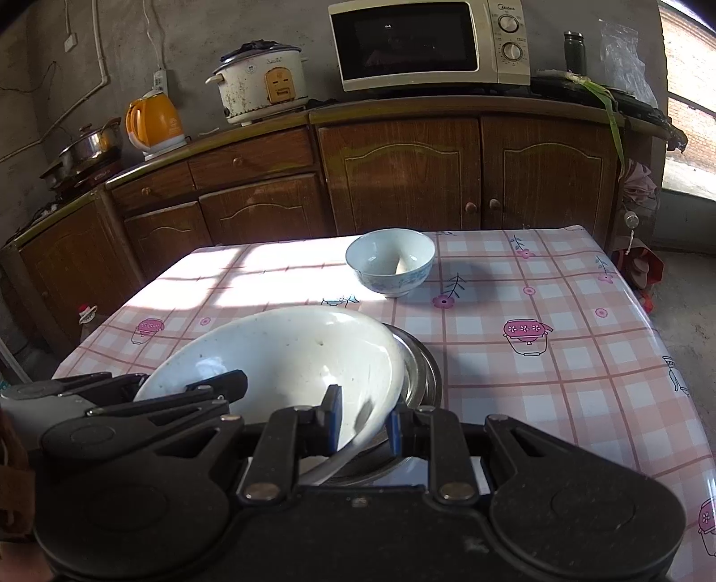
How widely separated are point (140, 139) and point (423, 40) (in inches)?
35.07

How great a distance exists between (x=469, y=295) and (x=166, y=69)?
4.960 ft

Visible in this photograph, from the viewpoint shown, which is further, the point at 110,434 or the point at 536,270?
the point at 536,270

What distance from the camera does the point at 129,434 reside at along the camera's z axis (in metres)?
0.09

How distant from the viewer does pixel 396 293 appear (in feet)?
1.47

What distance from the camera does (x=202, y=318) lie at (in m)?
0.51

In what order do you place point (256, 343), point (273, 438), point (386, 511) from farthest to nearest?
1. point (256, 343)
2. point (273, 438)
3. point (386, 511)

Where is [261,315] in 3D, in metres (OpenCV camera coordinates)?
(-0.060, 0.001, 0.198)

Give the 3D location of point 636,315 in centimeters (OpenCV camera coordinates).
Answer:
(38.9, 0.1, 34.8)

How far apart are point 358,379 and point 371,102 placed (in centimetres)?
67.4

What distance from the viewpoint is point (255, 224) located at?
0.87m

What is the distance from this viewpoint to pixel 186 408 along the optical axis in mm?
123

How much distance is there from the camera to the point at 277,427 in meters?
0.08

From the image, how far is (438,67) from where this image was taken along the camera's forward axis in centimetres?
59.7

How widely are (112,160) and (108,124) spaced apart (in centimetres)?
16.1

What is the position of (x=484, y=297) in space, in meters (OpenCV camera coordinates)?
(0.180, -0.025, 0.453)

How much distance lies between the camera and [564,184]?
2.110 ft

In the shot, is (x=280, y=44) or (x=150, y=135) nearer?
(x=280, y=44)

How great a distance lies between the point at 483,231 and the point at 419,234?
0.19m

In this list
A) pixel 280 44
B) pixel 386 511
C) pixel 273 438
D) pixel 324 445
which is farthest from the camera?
pixel 280 44

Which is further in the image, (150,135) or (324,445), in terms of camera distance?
(150,135)

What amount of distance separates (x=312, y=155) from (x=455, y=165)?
33.9 cm

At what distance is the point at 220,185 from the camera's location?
0.81 metres
